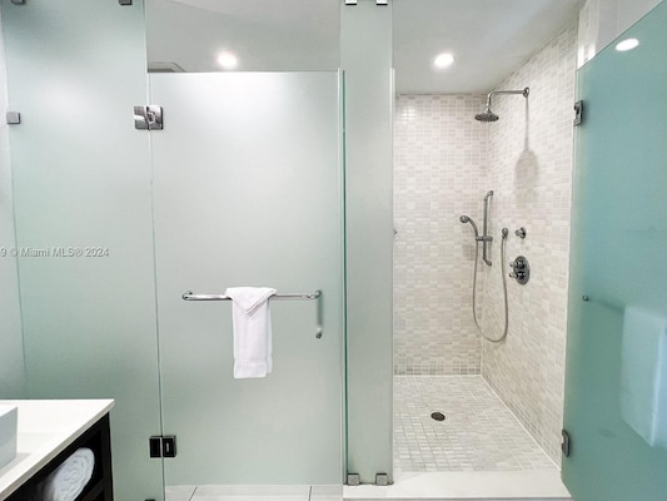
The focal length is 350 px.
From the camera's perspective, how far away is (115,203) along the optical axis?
173 centimetres

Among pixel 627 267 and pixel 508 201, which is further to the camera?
pixel 508 201

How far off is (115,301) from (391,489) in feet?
5.20

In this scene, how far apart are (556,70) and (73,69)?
2.41 m

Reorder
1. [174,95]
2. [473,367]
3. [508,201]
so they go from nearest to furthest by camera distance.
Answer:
1. [174,95]
2. [508,201]
3. [473,367]

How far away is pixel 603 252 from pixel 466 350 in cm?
177

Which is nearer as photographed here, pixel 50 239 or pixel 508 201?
pixel 50 239

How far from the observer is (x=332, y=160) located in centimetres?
170

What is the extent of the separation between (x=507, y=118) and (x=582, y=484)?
7.20ft

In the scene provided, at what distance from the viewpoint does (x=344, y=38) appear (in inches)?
61.9

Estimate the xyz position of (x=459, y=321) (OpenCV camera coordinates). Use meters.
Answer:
(1.06, 0.59, 2.90)

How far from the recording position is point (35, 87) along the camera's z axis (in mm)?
1690

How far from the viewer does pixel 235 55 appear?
2168 mm

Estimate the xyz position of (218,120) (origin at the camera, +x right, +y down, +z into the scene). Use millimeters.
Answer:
(-539, -610, 1703)

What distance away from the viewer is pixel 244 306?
5.47 ft

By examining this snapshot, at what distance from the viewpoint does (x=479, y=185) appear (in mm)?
2803

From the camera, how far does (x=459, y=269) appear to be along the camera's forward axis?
2863mm

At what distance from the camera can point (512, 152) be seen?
2.38 metres

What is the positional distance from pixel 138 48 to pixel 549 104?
2127 millimetres

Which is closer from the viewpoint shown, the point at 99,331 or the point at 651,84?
the point at 651,84

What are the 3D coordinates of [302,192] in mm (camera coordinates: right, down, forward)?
(-147, -279, 1713)

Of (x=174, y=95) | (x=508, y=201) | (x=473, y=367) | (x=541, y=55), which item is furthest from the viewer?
(x=473, y=367)

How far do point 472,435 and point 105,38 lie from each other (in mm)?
2871
